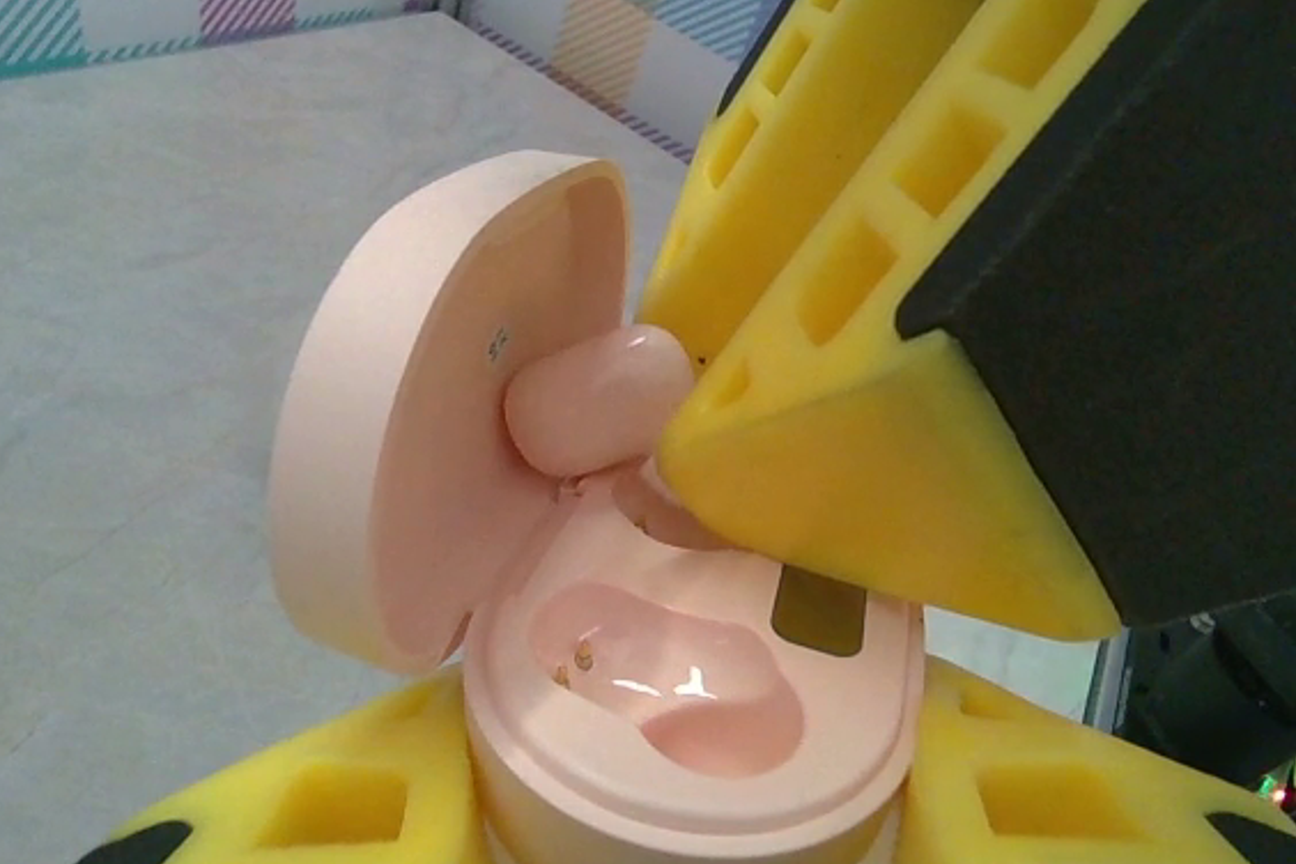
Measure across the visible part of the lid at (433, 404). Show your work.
Physical size: about 4.3 cm
Opposite edges: (342, 649), (528, 152)
Size in pixels = sqrt((528 - 342)^2 + (649 - 152)^2) = 531 px
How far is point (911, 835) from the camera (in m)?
0.071
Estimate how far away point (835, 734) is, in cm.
7.0
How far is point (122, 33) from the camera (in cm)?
61.6
